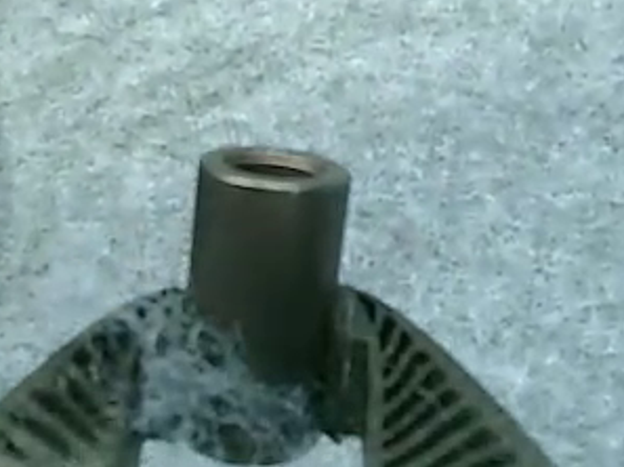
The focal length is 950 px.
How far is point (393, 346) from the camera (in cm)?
11.4
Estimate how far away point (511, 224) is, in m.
0.173
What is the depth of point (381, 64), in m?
0.186
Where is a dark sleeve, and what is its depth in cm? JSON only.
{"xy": [269, 242], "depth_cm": 10.4}
